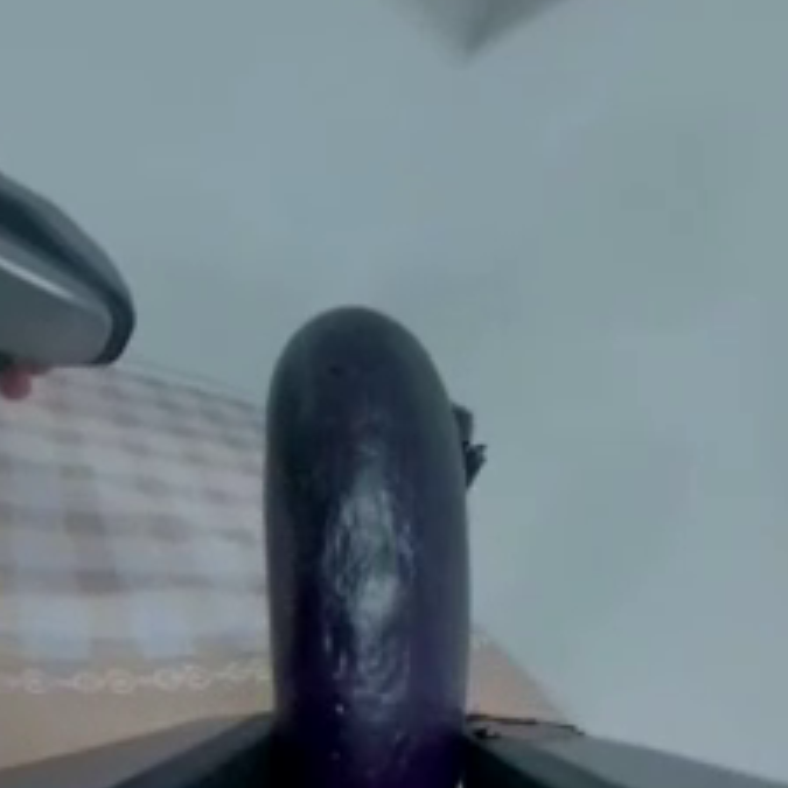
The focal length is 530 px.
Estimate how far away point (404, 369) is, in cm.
10.9
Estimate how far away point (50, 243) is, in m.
0.146
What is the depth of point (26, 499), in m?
0.399
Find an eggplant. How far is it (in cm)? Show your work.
Location: (369, 625)
Opposite edges: (274, 705), (464, 705)
Apparent size = 464 - 274 = 190 px
True size ~ 3.7 cm
Distance = focal length * true size / apparent size = 530 * 3.7 / 190 = 10.3 cm
